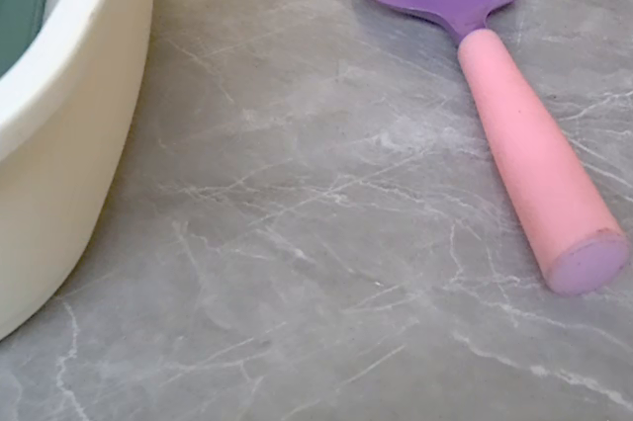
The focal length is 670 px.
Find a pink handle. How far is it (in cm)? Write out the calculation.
Location: (574, 236)
Endpoints: (501, 176), (569, 142)
Apparent size = √((569 - 501)² + (176 - 142)²) = 76 px
Physical size ≈ 2.3 cm
Depth = focal length · physical size / apparent size = 670 · 2.3 / 76 = 20.3 cm
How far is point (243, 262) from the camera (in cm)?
20.5
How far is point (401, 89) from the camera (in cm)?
25.8
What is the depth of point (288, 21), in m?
0.28
